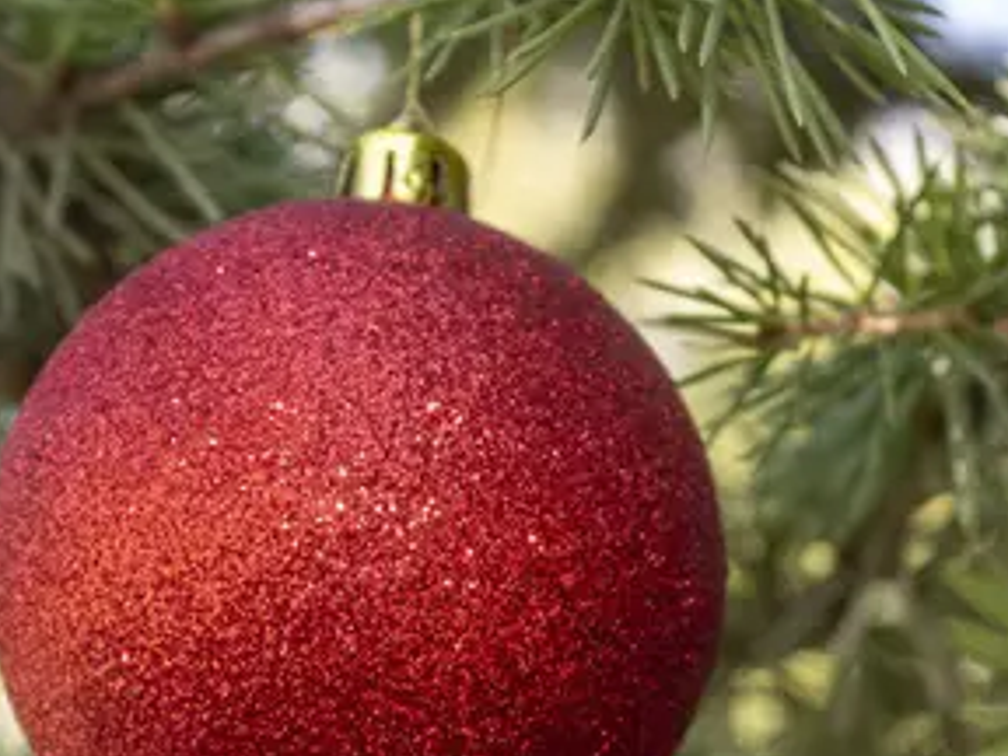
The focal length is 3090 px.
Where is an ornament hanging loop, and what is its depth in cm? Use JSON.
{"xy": [407, 152], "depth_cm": 25.2}
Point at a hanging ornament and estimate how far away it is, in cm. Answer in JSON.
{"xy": [351, 558], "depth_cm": 21.8}
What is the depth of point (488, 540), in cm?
22.0
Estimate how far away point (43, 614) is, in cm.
22.6
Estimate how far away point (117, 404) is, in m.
0.225
